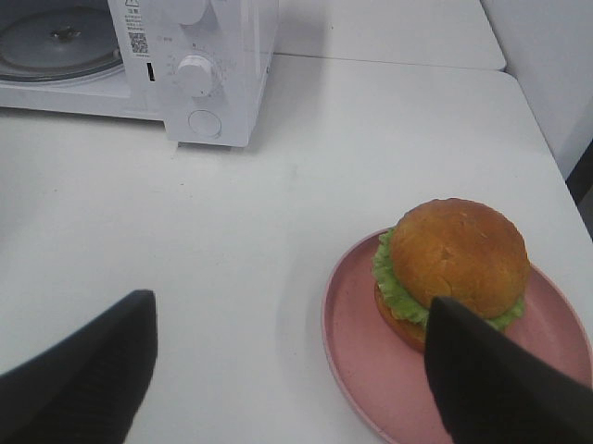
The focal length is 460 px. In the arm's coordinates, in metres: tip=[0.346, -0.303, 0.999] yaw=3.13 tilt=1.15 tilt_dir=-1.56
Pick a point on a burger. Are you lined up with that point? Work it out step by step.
Burger: pixel (456, 249)
Going straight down, the gripper lands: below the image
Offset right in the image ≈ 0.106 m
Offset up in the image ≈ 0.136 m
Image right, in the arm's axes = (cos(yaw), sin(yaw)) = (cos(3.13), sin(3.13)) = (-1.000, 0.012)
Image up, in the arm's axes = (-sin(yaw), cos(yaw)) = (-0.012, -1.000)
Move = offset right × image right + offset up × image up = 0.106 × (-1.000, 0.012) + 0.136 × (-0.012, -1.000) = (-0.108, -0.135) m
New position = tip + move = (0.346, -0.303) + (-0.108, -0.135) = (0.238, -0.438) m
Distance to move = √((-0.108)² + (-0.135)²) = 0.173 m
Lined up (within 0.02 m)? 0.173 ≥ 0.02, so no
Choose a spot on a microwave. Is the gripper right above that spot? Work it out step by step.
Microwave: pixel (183, 64)
Going straight down, the gripper lands: below the image
Offset right in the image ≈ -0.104 m
Offset up in the image ≈ 0.337 m
Image right, in the arm's axes = (cos(yaw), sin(yaw)) = (cos(3.13), sin(3.13)) = (-1.000, 0.012)
Image up, in the arm's axes = (-sin(yaw), cos(yaw)) = (-0.012, -1.000)
Move = offset right × image right + offset up × image up = -0.104 × (-1.000, 0.012) + 0.337 × (-0.012, -1.000) = (0.100, -0.338) m
New position = tip + move = (0.346, -0.303) + (0.100, -0.338) = (0.446, -0.641) m
Distance to move = √(0.100² + (-0.338)²) = 0.352 m
Lined up (within 0.02 m)? 0.352 ≥ 0.02, so no
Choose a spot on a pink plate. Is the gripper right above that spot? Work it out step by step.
Pink plate: pixel (377, 370)
Going straight down, the gripper lands: below the image
Offset right in the image ≈ 0.059 m
Offset up in the image ≈ 0.097 m
Image right, in the arm's axes = (cos(yaw), sin(yaw)) = (cos(3.13), sin(3.13)) = (-1.000, 0.012)
Image up, in the arm's axes = (-sin(yaw), cos(yaw)) = (-0.012, -1.000)
Move = offset right × image right + offset up × image up = 0.059 × (-1.000, 0.012) + 0.097 × (-0.012, -1.000) = (-0.060, -0.096) m
New position = tip + move = (0.346, -0.303) + (-0.060, -0.096) = (0.286, -0.399) m
Distance to move = √((-0.060)² + (-0.096)²) = 0.113 m
Lined up (within 0.02 m)? 0.113 ≥ 0.02, so no
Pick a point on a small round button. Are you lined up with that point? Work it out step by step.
Small round button: pixel (205, 124)
Going straight down, the gripper lands: below the image
Offset right in the image ≈ -0.097 m
Offset up in the image ≈ 0.349 m
Image right, in the arm's axes = (cos(yaw), sin(yaw)) = (cos(3.13), sin(3.13)) = (-1.000, 0.012)
Image up, in the arm's axes = (-sin(yaw), cos(yaw)) = (-0.012, -1.000)
Move = offset right × image right + offset up × image up = -0.097 × (-1.000, 0.012) + 0.349 × (-0.012, -1.000) = (0.093, -0.350) m
New position = tip + move = (0.346, -0.303) + (0.093, -0.350) = (0.439, -0.653) m
Distance to move = √(0.093² + (-0.350)²) = 0.362 m
Lined up (within 0.02 m)? 0.362 ≥ 0.02, so no
